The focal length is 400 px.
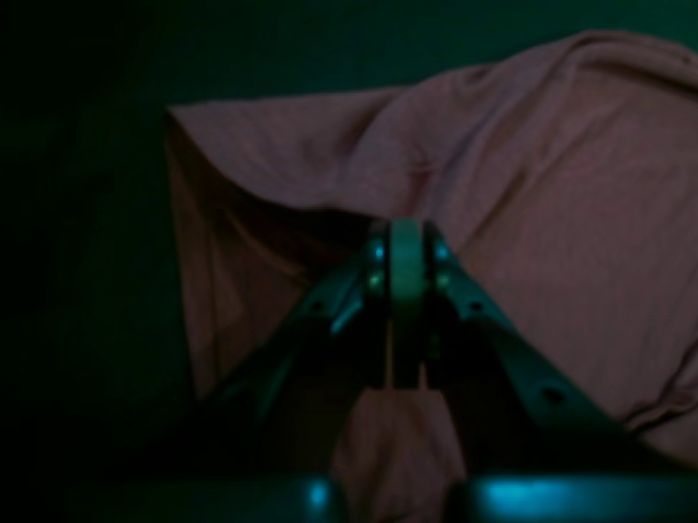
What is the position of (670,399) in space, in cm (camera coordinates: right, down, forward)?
(23.1, 9.9, 25.4)

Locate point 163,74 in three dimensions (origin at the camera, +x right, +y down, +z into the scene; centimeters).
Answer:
(-8.1, -8.3, 18.6)

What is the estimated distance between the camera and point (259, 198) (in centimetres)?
18.7

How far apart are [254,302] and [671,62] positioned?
340 mm

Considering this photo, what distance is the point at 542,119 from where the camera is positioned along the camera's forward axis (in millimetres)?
235

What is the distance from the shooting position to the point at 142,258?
0.590ft

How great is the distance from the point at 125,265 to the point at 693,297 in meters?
0.373

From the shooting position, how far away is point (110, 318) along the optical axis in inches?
6.91

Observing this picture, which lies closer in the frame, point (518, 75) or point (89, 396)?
point (89, 396)

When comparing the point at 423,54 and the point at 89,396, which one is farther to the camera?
the point at 423,54

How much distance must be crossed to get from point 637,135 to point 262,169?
0.880ft

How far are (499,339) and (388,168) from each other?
5.46 inches

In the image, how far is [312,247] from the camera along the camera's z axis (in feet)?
0.636

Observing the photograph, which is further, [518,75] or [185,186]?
[518,75]

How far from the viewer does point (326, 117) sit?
7.96 inches

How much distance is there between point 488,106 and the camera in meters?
0.225

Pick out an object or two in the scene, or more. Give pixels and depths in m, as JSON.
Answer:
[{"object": "shirt", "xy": [582, 219], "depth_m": 0.252}]

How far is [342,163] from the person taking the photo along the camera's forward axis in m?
0.201
